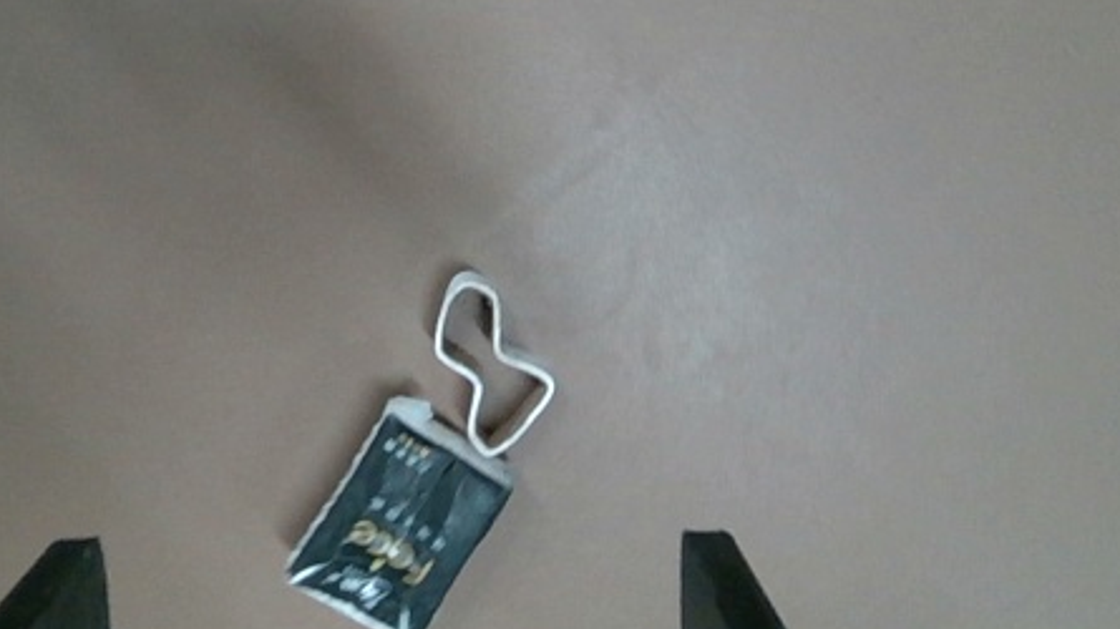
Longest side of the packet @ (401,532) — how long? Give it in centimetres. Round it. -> 7
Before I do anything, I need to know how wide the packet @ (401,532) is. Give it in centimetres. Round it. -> 5
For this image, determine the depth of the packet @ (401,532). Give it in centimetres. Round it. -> 33
